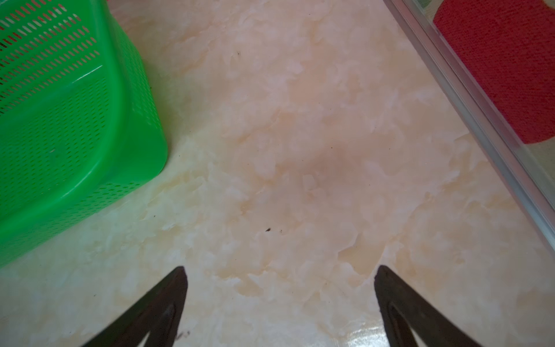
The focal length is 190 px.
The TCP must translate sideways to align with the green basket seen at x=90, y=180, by 13.9 cm to the left.
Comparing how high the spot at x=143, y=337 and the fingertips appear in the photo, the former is lower.
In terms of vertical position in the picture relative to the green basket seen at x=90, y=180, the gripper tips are further down.
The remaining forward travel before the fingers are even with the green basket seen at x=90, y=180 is 6.1 cm.
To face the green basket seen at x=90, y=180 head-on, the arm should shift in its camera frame up.
